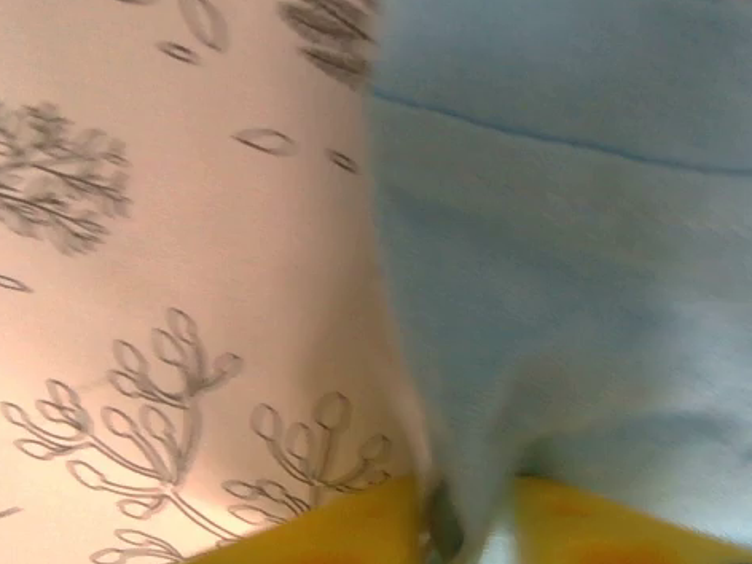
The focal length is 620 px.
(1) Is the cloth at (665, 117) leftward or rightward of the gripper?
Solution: Right.
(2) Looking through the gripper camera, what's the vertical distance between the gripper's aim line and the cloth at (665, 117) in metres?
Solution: Up by 0.057m.
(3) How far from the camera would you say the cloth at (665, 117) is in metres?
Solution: 0.072m.
